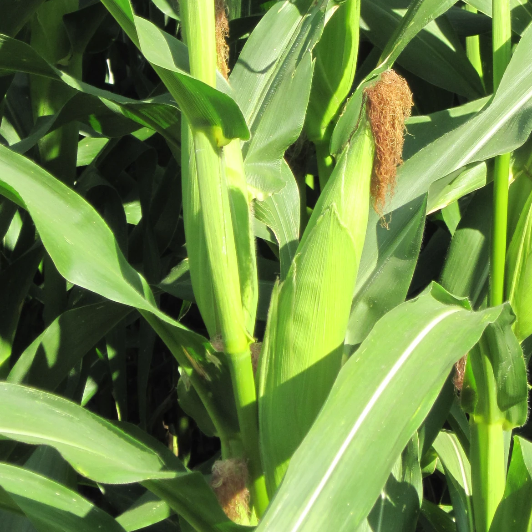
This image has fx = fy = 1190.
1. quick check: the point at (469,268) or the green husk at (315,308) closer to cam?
The green husk at (315,308), I think.
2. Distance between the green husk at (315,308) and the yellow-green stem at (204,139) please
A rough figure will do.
Around 0.12 m, point to point.
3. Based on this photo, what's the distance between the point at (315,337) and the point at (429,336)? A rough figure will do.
It's about 0.07 m.
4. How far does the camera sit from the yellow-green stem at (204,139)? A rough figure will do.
Close to 0.71 m.
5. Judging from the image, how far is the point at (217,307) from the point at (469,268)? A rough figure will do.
Straight line: 0.24 m.
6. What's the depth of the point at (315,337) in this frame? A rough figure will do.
Its depth is about 0.69 m.
